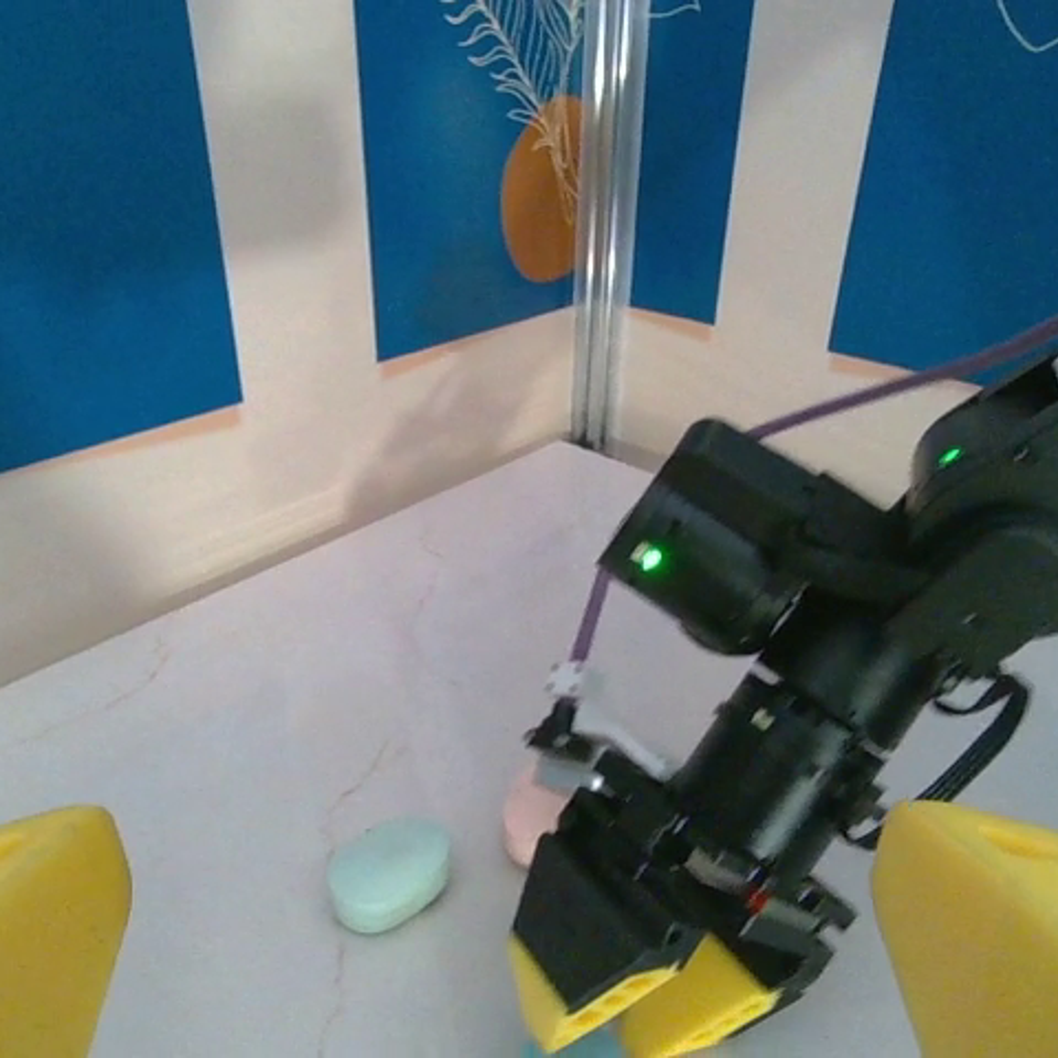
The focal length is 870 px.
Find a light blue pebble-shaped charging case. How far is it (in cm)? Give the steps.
Location: (389, 871)
Endpoints: (333, 902), (449, 844)
Apparent span = sqrt((449 - 333)^2 + (902 - 844)^2) = 130 px
Actual span ≈ 5.8 cm
Depth = focal length * actual span / apparent span = 870 * 5.8 / 130 = 38.8 cm
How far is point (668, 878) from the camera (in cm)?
28.7
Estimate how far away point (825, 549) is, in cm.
27.9
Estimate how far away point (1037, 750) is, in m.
0.49
